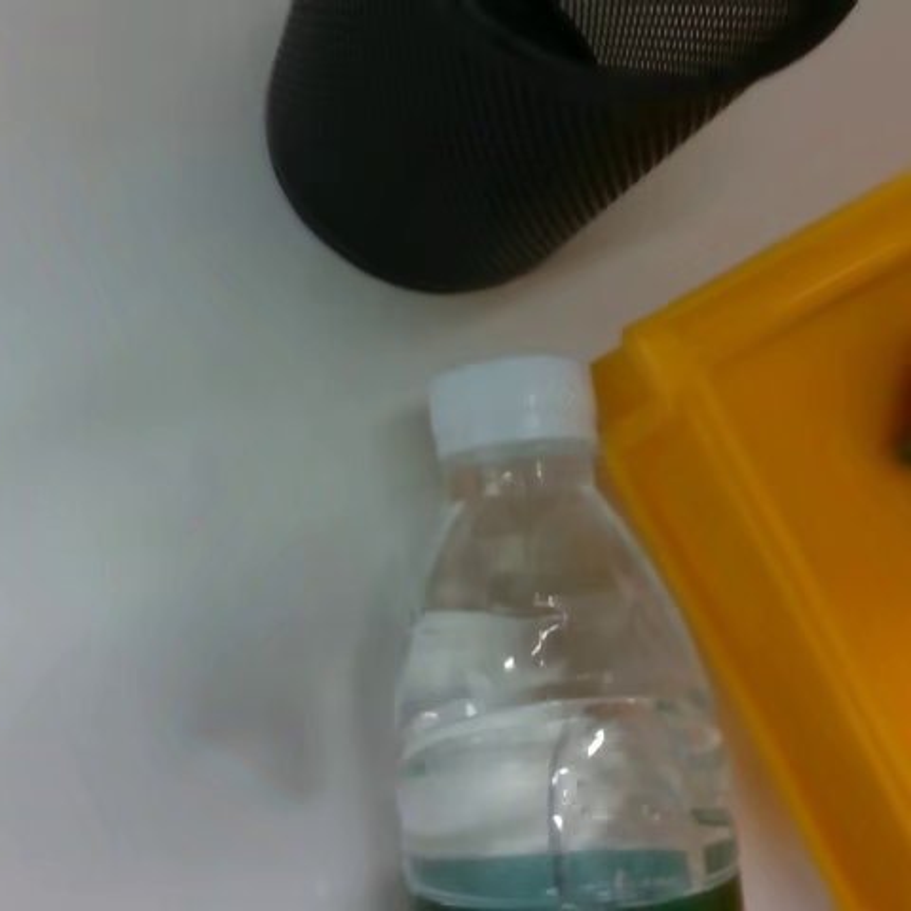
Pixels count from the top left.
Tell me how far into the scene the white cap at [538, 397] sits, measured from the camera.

About 20.9 centimetres

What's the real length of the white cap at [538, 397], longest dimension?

About 3.0 centimetres

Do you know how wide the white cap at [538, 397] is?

About 1.5 centimetres

